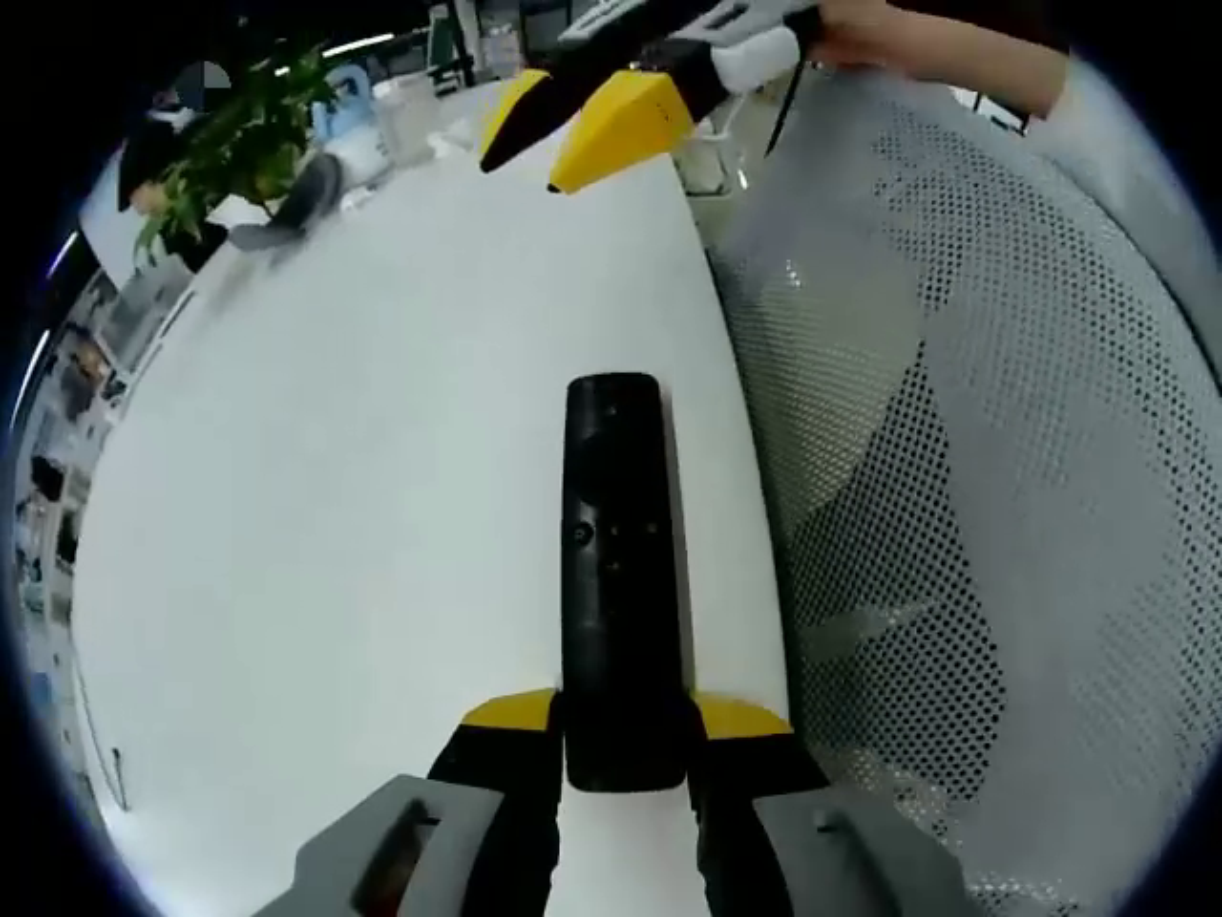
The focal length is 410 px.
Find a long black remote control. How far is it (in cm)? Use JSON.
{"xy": [625, 705], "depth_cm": 9.9}
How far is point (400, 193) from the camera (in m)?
0.30
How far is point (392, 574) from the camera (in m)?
0.14
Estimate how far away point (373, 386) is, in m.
0.18
